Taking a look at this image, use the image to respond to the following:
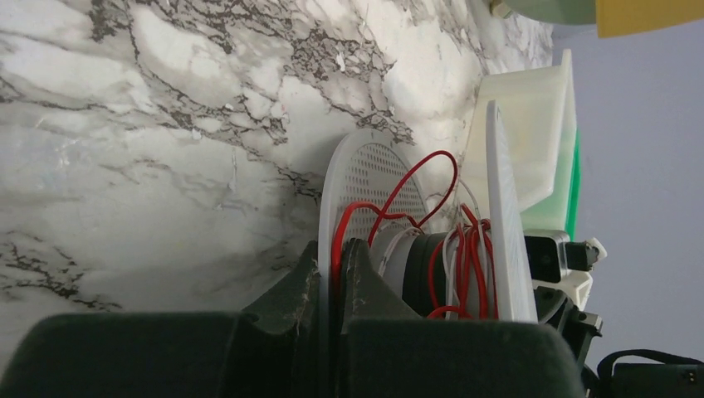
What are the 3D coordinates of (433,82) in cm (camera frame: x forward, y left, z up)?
(27.7, -6.1, 9.3)

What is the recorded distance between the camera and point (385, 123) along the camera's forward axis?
225 mm

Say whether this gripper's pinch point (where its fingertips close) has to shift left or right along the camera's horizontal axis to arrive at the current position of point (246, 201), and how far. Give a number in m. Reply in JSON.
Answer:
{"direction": "left", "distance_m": 0.037}

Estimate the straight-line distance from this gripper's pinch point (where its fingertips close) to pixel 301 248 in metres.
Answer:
0.030

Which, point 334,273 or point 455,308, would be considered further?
point 455,308

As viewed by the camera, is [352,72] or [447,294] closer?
[447,294]

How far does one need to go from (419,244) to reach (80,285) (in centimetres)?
13.4

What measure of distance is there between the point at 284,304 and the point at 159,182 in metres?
0.066

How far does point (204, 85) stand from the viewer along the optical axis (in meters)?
0.126

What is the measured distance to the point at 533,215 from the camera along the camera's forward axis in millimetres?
379

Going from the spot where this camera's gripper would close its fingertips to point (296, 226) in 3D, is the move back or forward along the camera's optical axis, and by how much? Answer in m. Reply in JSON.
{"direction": "forward", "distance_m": 0.019}

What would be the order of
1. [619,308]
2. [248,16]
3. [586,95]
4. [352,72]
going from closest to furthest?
[248,16] < [352,72] < [619,308] < [586,95]

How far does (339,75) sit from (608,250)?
0.699 meters

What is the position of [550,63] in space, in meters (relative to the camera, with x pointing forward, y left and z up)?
(0.703, -0.386, 0.276)

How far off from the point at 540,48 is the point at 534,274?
47.0cm

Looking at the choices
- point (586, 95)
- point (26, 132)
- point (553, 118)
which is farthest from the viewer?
point (586, 95)

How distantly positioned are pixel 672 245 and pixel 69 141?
81.8cm

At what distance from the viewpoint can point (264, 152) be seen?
5.90 inches

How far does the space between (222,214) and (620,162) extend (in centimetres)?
76.9

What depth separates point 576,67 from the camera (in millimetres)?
725

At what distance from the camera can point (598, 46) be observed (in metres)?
0.707

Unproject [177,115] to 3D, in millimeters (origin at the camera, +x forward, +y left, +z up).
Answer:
(119, 59, 29)

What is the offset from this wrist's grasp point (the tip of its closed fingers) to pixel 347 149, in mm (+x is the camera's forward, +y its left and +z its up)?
(10, -4, 42)

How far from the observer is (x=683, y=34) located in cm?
63.3

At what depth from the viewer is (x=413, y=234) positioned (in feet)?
0.629

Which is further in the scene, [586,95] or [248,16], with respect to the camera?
[586,95]

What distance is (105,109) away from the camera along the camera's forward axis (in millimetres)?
102
